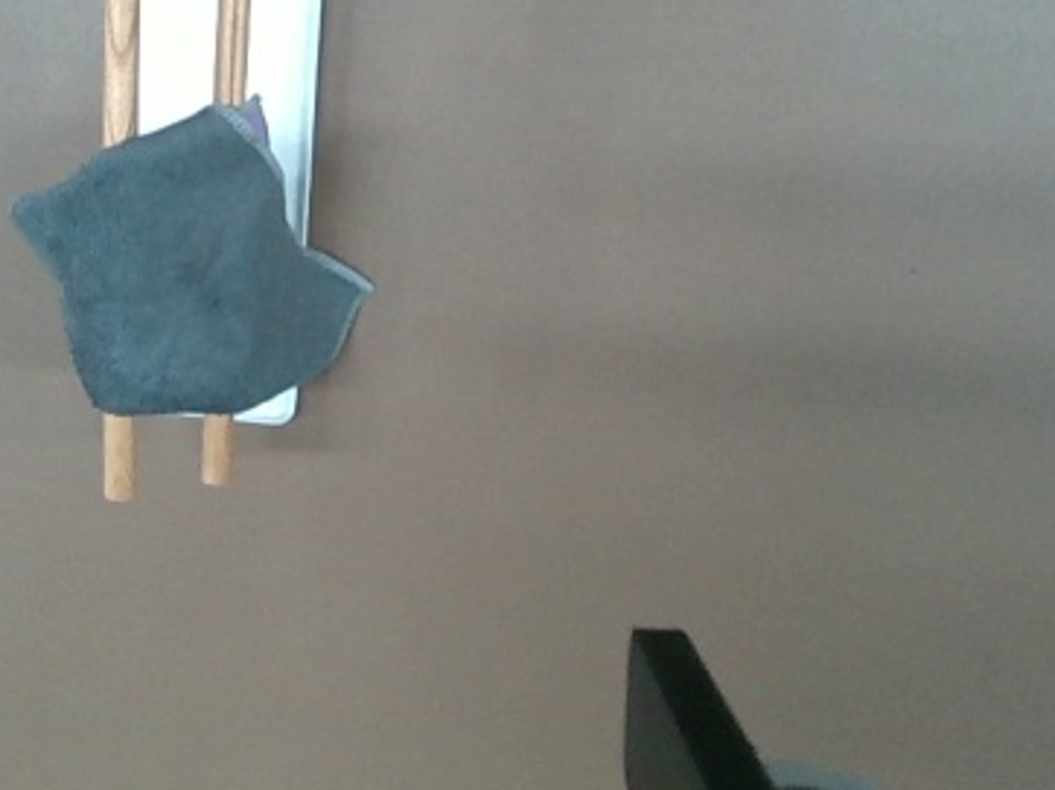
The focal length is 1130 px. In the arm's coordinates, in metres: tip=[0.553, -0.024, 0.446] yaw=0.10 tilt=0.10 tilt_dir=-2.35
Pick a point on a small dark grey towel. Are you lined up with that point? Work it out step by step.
Small dark grey towel: at (196, 301)
Going straight down, the gripper lands at: (414, 256)
Gap right in the image ≈ -0.091 m
Gap up in the image ≈ -0.003 m
Image right, in the arm's axes = (cos(yaw), sin(yaw)) = (cos(0.10), sin(0.10)) = (0.995, 0.100)
Image up, in the arm's axes = (-sin(yaw), cos(yaw)) = (-0.100, 0.995)
Move = gap right * image right + gap up * image up = -0.091 * (0.995, 0.100) + (-0.003) * (-0.100, 0.995) = (-0.090, -0.012) m
New position = tip + move = (0.553, -0.024) + (-0.090, -0.012) = (0.463, -0.036) m
Length of the move = sqrt((-0.090)^2 + (-0.012)^2) = 0.091 m
Lined up (within 0.02 m)? 0.091 >= 0.02, so no
